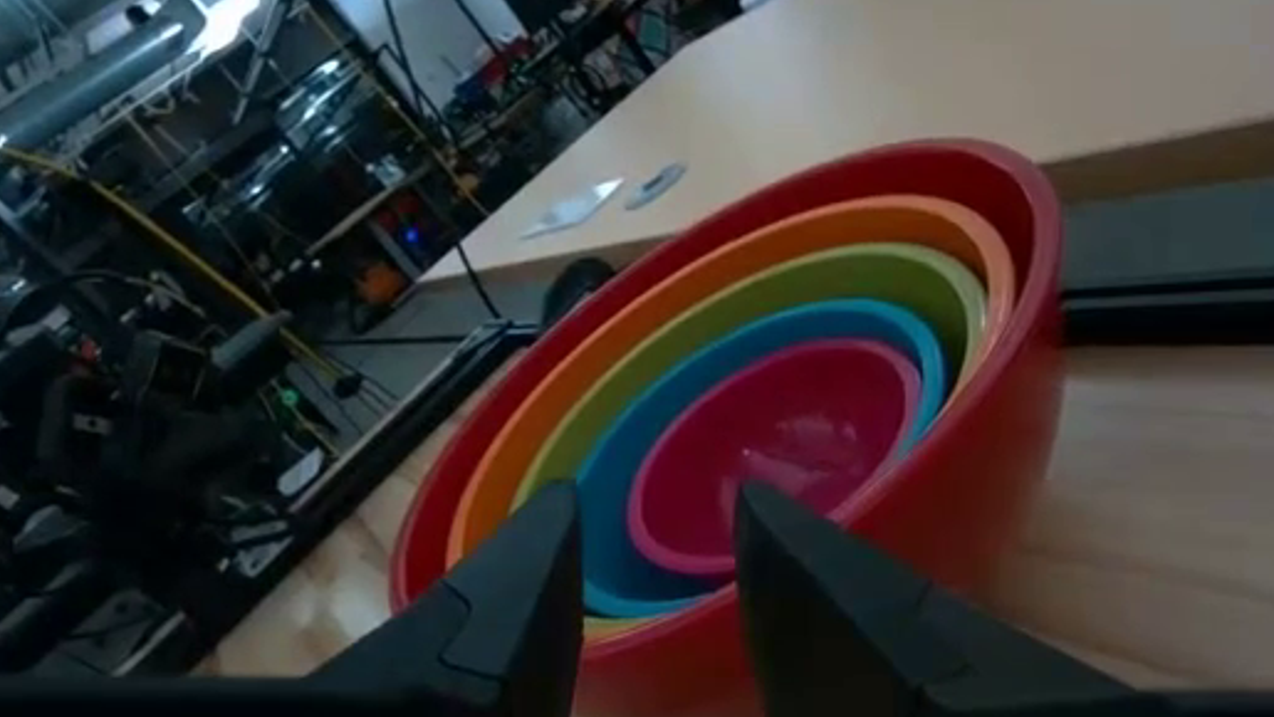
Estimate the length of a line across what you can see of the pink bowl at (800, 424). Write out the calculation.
Real size: about 11.6 cm
Opposite edges: (632, 534), (911, 365)
Size in pixels = sqrt((911 - 632)^2 + (534 - 365)^2) = 326 px
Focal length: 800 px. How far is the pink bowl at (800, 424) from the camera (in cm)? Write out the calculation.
Depth = focal length * real size / size in pixels = 800 * 11.6 / 326 = 28.5 cm
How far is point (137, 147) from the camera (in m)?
4.58
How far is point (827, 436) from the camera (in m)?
0.30
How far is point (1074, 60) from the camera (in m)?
0.45
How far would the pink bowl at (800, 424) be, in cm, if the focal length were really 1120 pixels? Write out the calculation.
Depth = focal length * real size / size in pixels = 1120 * 11.6 / 326 = 39.9 cm
